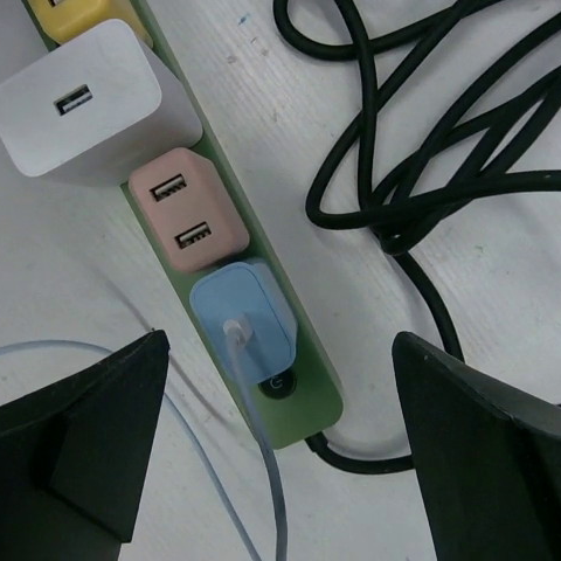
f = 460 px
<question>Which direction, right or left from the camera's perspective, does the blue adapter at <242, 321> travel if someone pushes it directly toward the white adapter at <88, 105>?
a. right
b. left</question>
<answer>b. left</answer>
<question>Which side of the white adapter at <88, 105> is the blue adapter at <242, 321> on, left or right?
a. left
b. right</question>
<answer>b. right</answer>
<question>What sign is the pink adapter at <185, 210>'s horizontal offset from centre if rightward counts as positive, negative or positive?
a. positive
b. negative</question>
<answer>b. negative</answer>
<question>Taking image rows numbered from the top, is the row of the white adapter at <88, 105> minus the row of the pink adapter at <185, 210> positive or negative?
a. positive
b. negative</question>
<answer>b. negative</answer>
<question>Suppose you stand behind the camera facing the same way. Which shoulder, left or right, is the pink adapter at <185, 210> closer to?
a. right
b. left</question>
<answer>b. left</answer>
